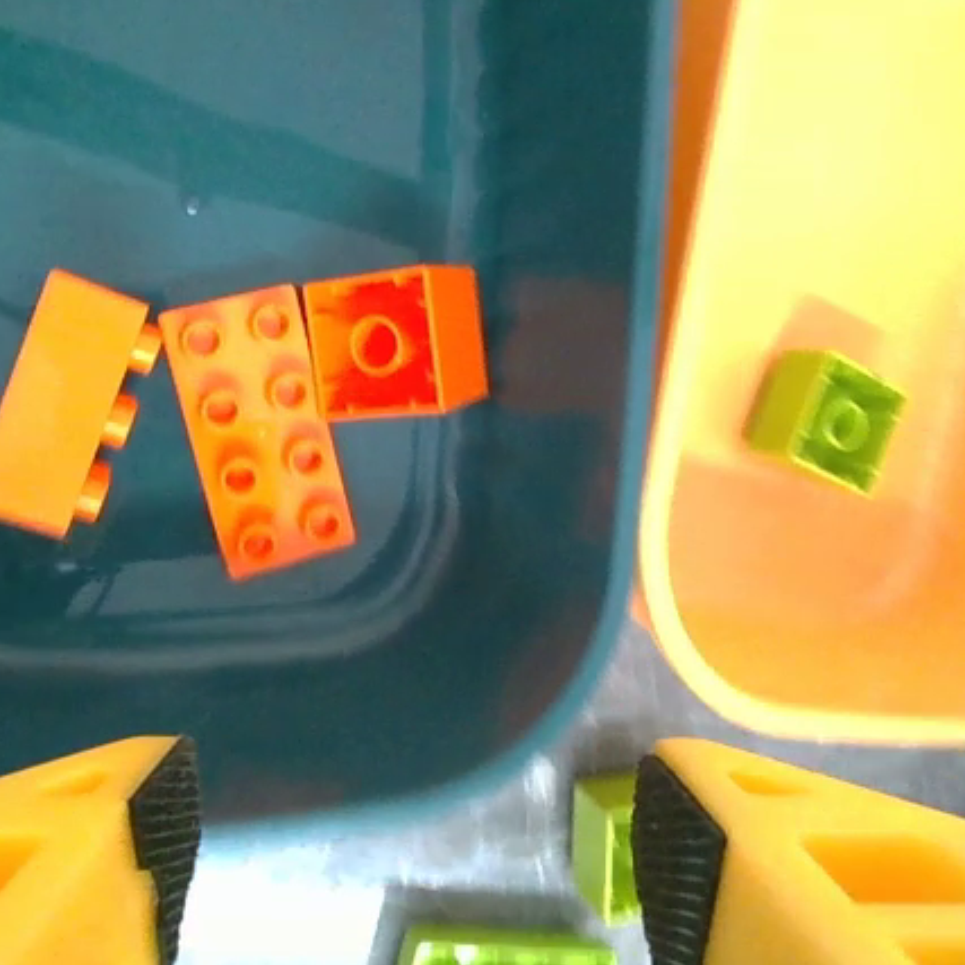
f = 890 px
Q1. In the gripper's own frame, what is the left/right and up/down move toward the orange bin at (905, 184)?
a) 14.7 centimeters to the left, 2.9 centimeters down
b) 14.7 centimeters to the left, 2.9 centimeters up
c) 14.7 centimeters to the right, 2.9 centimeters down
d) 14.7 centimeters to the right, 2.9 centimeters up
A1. d)

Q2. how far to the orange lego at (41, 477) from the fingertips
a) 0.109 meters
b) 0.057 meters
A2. a)

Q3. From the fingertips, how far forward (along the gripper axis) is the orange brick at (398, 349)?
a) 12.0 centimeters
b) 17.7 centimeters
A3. a)

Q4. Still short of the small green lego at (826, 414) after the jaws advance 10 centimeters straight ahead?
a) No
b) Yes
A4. b)

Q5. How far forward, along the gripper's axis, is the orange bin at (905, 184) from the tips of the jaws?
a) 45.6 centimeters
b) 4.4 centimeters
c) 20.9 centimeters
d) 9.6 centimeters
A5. c)

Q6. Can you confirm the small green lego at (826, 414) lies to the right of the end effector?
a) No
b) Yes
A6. b)

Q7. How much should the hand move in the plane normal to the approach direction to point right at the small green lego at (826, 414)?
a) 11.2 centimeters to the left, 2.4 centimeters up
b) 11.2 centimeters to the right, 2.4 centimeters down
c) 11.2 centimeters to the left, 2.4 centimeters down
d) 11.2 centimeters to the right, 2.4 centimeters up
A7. b)

